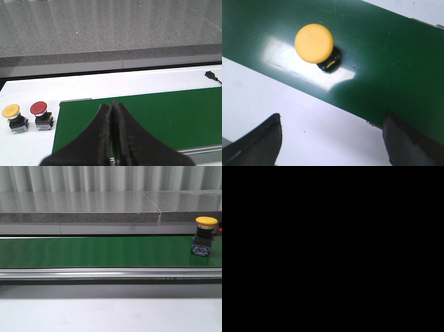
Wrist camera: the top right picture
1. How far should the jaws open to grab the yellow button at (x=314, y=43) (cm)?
Around 3.8 cm.
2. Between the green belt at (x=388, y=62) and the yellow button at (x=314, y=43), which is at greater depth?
The green belt.
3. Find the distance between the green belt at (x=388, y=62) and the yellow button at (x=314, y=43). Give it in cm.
Around 11.5 cm.
